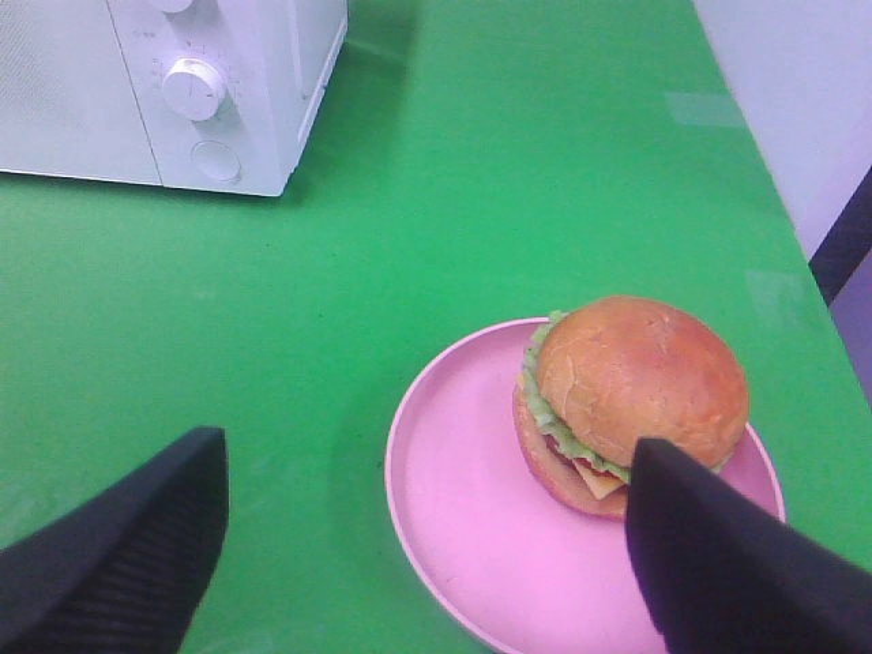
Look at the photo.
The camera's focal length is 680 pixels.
### Is the white microwave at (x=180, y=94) on the gripper's right or left side?
Left

### Is the pink plate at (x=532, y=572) on the gripper's right or left side?
Right

### Is the burger on the gripper's right or left side?
Right

